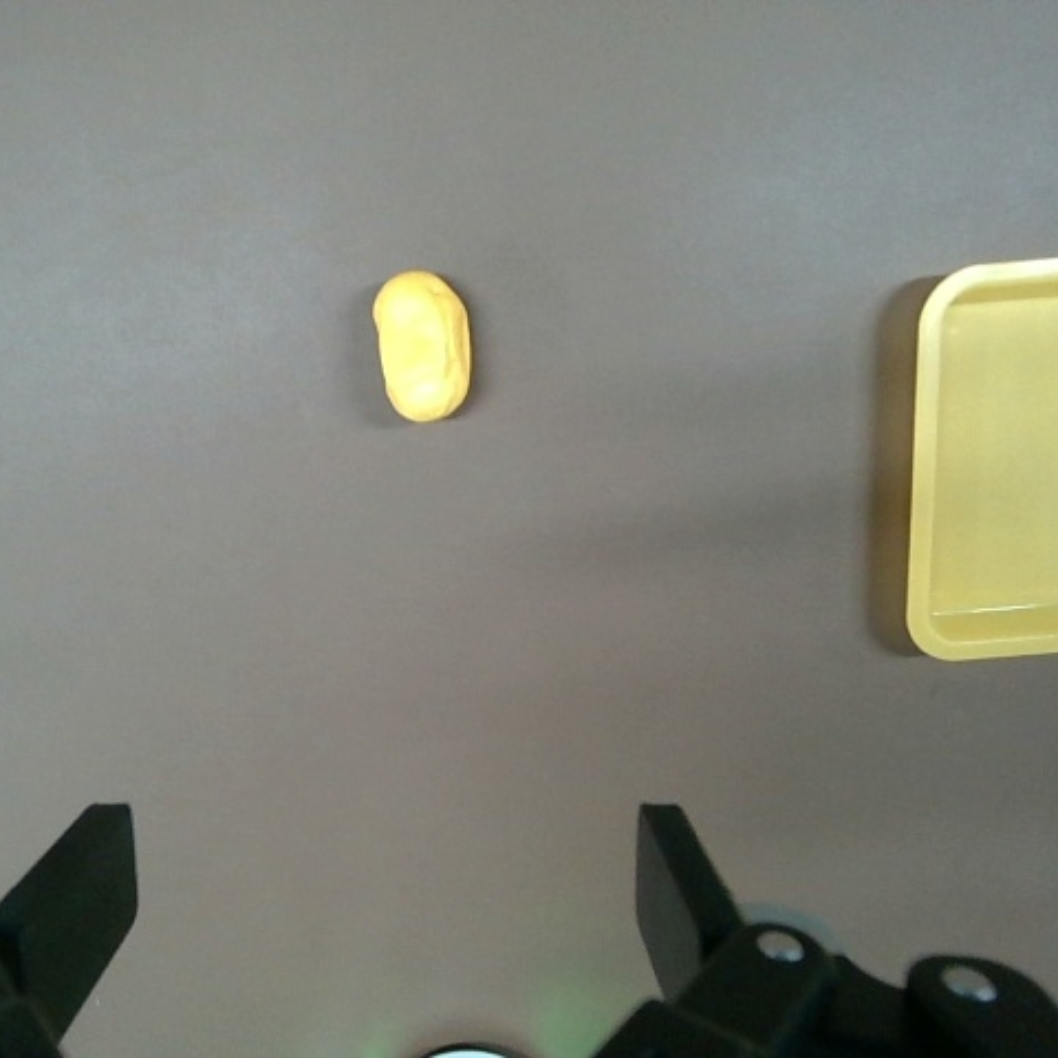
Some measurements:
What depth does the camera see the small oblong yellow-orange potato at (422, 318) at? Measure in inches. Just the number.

20.1

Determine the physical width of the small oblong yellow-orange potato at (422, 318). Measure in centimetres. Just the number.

5.5

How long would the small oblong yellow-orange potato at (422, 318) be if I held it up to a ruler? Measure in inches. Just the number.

3.5

